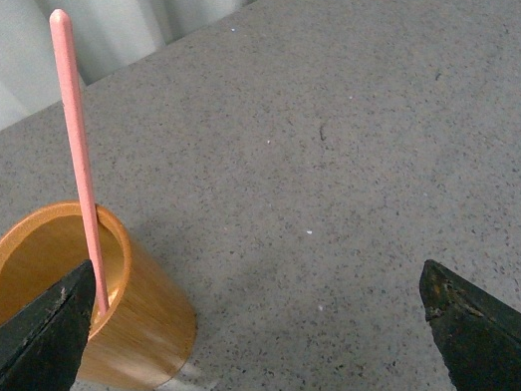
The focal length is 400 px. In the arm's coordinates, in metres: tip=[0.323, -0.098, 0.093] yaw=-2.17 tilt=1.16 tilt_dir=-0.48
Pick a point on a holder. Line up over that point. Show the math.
Holder: at (112, 320)
Spot straight below the gripper: (307, 387)
Offset right in the image: about -0.074 m
Offset up in the image: about 0.010 m
Image right, in the arm's axes = (cos(yaw), sin(yaw)) = (cos(-2.17), sin(-2.17)) = (-0.564, -0.826)
Image up, in the arm's axes = (-sin(yaw), cos(yaw)) = (0.826, -0.564)
Move = offset right * image right + offset up * image up = -0.074 * (-0.564, -0.826) + 0.010 * (0.826, -0.564) = (0.050, 0.055) m
New position = tip + move = (0.323, -0.098) + (0.050, 0.055) = (0.373, -0.043) m
Length of the move = sqrt(0.050^2 + 0.055^2) = 0.074 m
Lined up before moving (within 0.02 m)? 0.074 >= 0.02, so no
